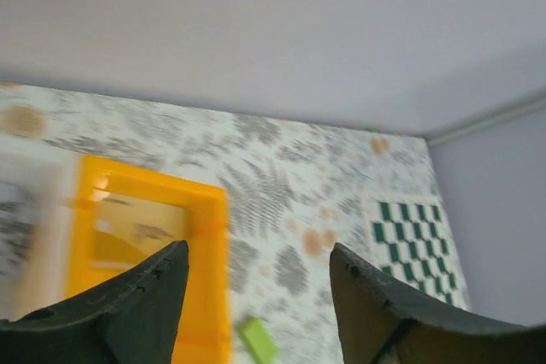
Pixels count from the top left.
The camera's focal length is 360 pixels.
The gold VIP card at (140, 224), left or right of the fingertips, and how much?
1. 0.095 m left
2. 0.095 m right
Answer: 1.
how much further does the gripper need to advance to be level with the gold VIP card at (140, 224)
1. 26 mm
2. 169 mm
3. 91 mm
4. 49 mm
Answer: 3.
